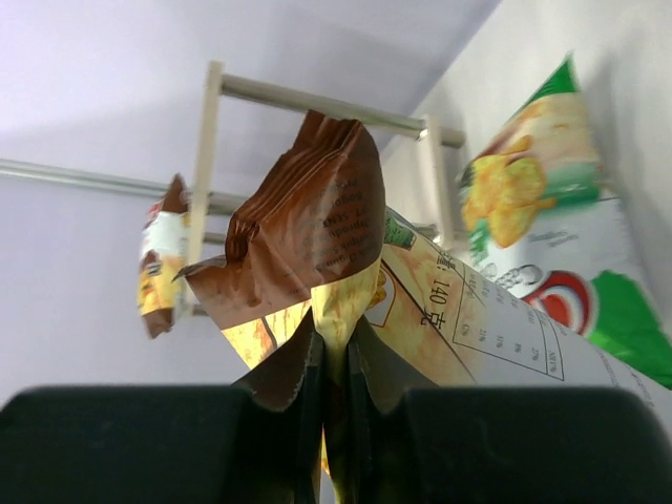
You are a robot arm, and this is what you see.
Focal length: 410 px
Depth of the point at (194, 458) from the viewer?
Approx. 1.2 in.
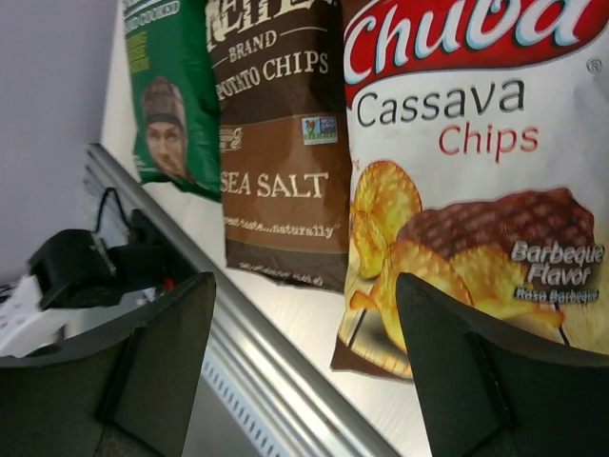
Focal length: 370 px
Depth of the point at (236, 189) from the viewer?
Approx. 12.4 in.
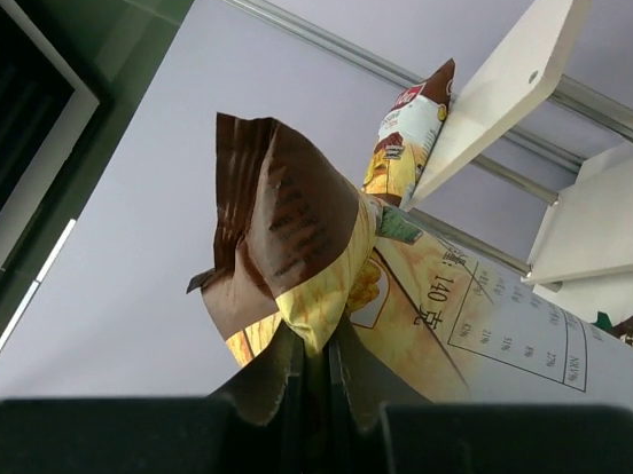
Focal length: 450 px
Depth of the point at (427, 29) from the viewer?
Approx. 33.5 in.
